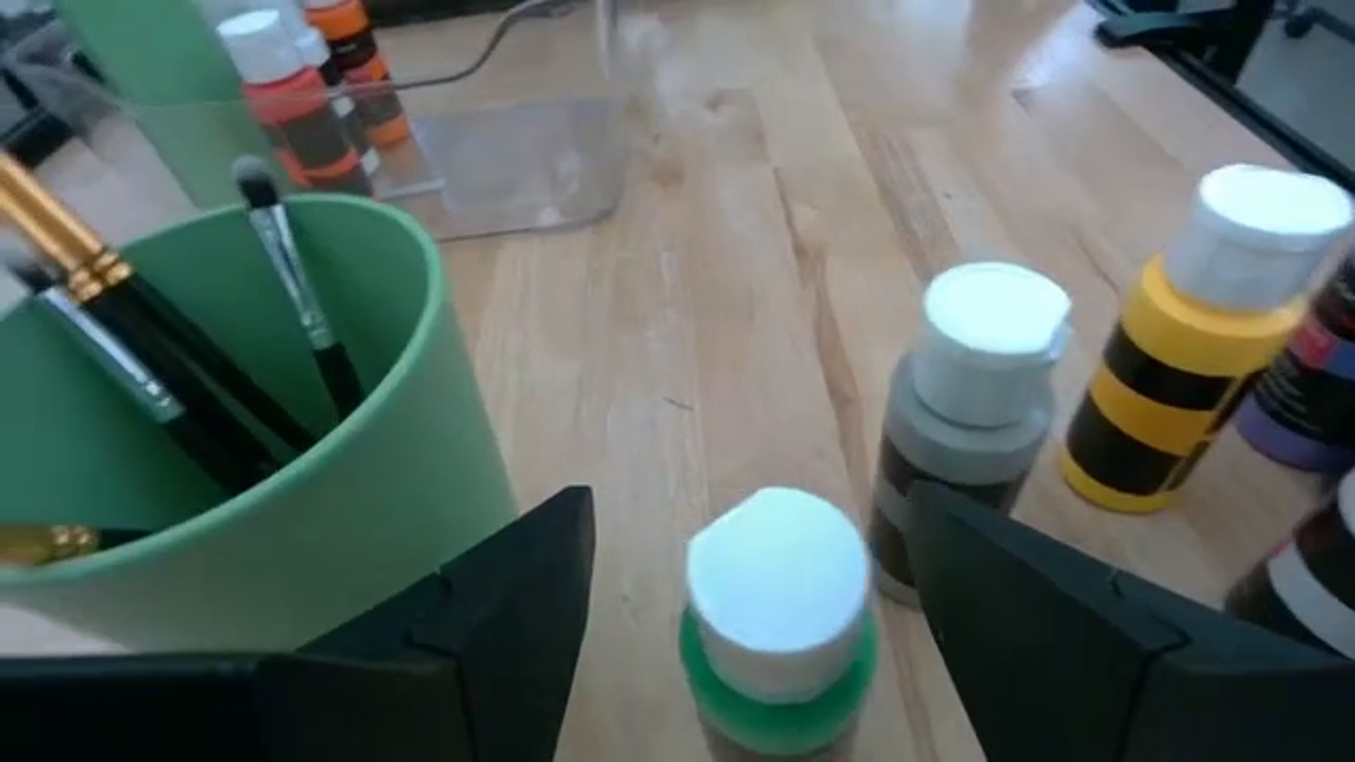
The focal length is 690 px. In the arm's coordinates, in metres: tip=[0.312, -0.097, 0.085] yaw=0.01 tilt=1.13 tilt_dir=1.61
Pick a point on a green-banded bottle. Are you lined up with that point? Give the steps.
Green-banded bottle: at (782, 597)
Where the gripper would land if lowered vertically: (747, 522)
Offset right in the picture ≈ 0.004 m
Offset up in the picture ≈ -0.013 m
Picture right, in the arm's axes = (cos(yaw), sin(yaw)) = (cos(0.01), sin(0.01)) = (1.000, 0.010)
Picture up, in the arm's axes = (-sin(yaw), cos(yaw)) = (-0.010, 1.000)
Move = offset right × picture right + offset up × picture up = 0.004 × (1.000, 0.010) + (-0.013) × (-0.010, 1.000) = (0.004, -0.013) m
New position = tip + move = (0.312, -0.097) + (0.004, -0.013) = (0.316, -0.110) m
Distance to move = √(0.004² + (-0.013)²) = 0.014 m
Lined up (within 0.02 m)? 0.014 < 0.02, so yes
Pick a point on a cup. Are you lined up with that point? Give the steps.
Cup: at (318, 509)
Where the gripper would land if lowered vertically: (747, 522)
Offset right in the picture ≈ -0.061 m
Offset up in the picture ≈ -0.008 m
Picture right, in the arm's axes = (cos(yaw), sin(yaw)) = (cos(0.01), sin(0.01)) = (1.000, 0.010)
Picture up, in the arm's axes = (-sin(yaw), cos(yaw)) = (-0.010, 1.000)
Move = offset right × picture right + offset up × picture up = -0.061 × (1.000, 0.010) + (-0.008) × (-0.010, 1.000) = (-0.061, -0.009) m
New position = tip + move = (0.312, -0.097) + (-0.061, -0.009) = (0.251, -0.106) m
Distance to move = √((-0.061)² + (-0.009)²) = 0.062 m
Lined up (within 0.02 m)? 0.062 ≥ 0.02, so no
